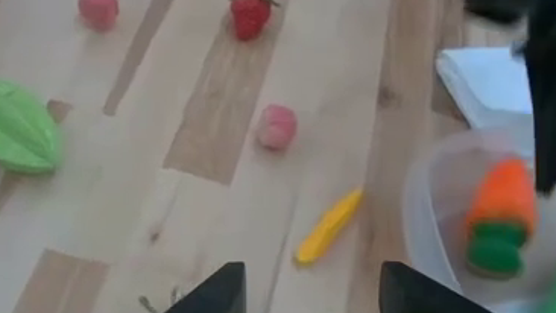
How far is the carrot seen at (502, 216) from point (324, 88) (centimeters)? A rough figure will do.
roughly 16 centimeters
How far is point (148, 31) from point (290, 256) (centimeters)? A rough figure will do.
roughly 21 centimeters
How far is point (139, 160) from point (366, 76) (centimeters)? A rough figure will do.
roughly 19 centimeters
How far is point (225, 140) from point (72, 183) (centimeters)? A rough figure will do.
roughly 10 centimeters
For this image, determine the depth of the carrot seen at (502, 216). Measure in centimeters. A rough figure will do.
roughly 30 centimeters
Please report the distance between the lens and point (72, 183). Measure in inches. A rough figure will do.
roughly 12 inches
